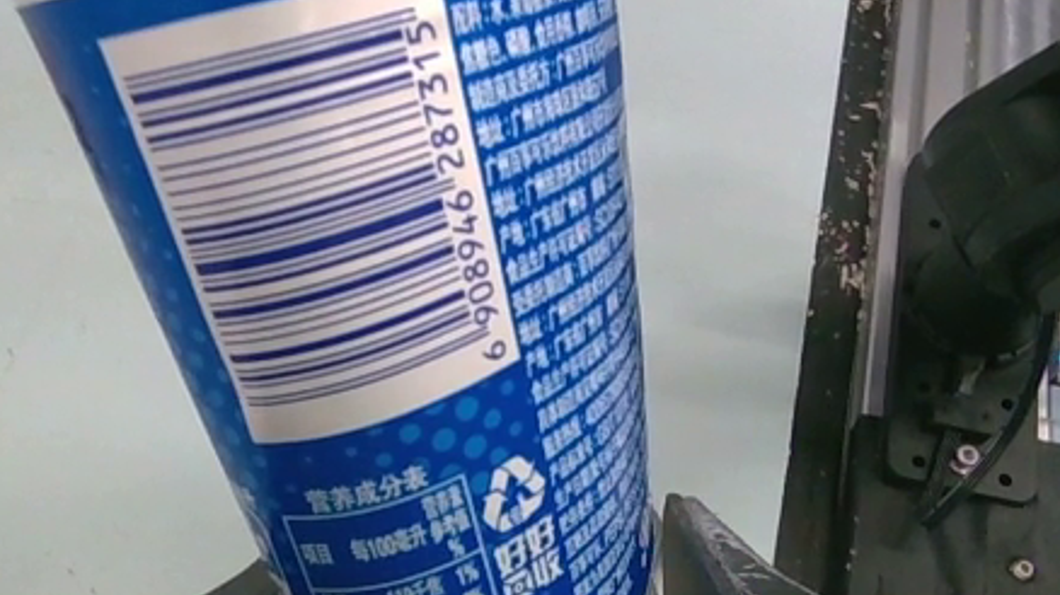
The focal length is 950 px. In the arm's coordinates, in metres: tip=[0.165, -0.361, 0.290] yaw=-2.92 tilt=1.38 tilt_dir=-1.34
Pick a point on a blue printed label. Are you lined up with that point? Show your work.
Blue printed label: at (378, 255)
Going straight down, the gripper lands at: (516, 518)
Offset right in the picture ~ -0.009 m
Offset up in the picture ~ -0.007 m (as if seen from straight overhead; perspective puts the point's pixel above the landing spot)
Picture right, in the arm's axes = (cos(yaw), sin(yaw)) = (cos(-2.92), sin(-2.92)) = (-0.976, -0.220)
Picture up, in the arm's axes = (-sin(yaw), cos(yaw)) = (0.220, -0.976)
Move = offset right * picture right + offset up * picture up = -0.009 * (-0.976, -0.220) + (-0.007) * (0.220, -0.976) = (0.007, 0.009) m
Goal = tip + move = (0.165, -0.361) + (0.007, 0.009) = (0.172, -0.352) m
Distance to move = sqrt(0.007**2 + 0.009**2) = 0.011 m
Lined up (within 0.02 m)? 0.011 < 0.02, so yes
